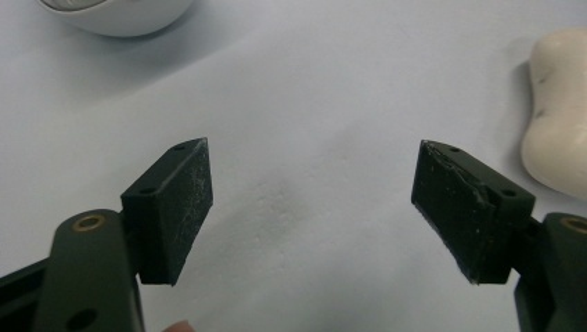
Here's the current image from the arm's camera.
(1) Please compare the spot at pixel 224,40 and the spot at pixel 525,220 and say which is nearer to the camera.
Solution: spot at pixel 525,220
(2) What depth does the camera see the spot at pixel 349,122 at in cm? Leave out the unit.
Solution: 16.0
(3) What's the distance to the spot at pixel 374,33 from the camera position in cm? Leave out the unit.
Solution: 18.2
